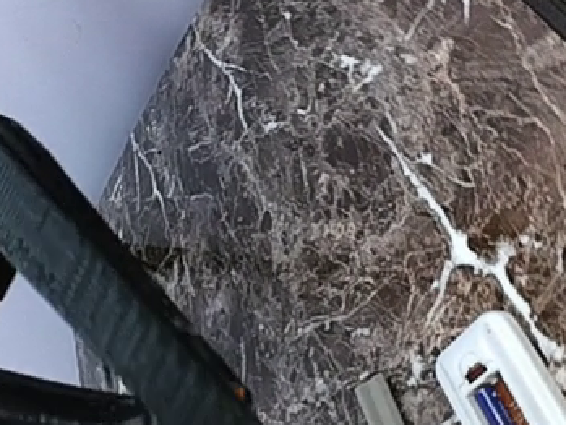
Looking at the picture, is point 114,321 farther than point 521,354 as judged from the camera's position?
No

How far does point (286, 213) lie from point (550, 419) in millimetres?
245

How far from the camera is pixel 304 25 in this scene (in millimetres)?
422

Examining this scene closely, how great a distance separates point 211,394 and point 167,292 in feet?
1.59

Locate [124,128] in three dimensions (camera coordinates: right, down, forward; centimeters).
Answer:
(-22.9, -12.4, 78.4)

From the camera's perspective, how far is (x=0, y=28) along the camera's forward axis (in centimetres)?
59.1

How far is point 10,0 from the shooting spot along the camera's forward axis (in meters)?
0.57

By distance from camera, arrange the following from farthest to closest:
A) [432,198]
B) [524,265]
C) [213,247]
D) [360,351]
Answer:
[213,247], [360,351], [432,198], [524,265]

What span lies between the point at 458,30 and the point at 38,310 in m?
0.74

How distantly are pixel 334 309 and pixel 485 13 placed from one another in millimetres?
201

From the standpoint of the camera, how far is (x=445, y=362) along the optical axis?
0.25 meters

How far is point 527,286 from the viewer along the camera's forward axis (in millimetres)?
247

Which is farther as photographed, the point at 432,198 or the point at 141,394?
the point at 432,198

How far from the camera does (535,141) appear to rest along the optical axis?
254mm

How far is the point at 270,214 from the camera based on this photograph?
0.42 meters

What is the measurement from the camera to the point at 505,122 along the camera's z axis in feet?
0.89

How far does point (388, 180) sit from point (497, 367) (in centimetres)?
13.6

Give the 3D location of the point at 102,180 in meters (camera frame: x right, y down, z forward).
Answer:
(-0.283, -0.053, 0.848)

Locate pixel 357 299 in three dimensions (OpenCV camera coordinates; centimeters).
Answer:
(4.6, 5.2, 33.7)

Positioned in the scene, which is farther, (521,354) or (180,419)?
(521,354)

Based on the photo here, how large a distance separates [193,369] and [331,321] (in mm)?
291

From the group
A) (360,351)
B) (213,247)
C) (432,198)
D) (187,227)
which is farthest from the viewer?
(187,227)

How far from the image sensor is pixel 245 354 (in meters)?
0.42
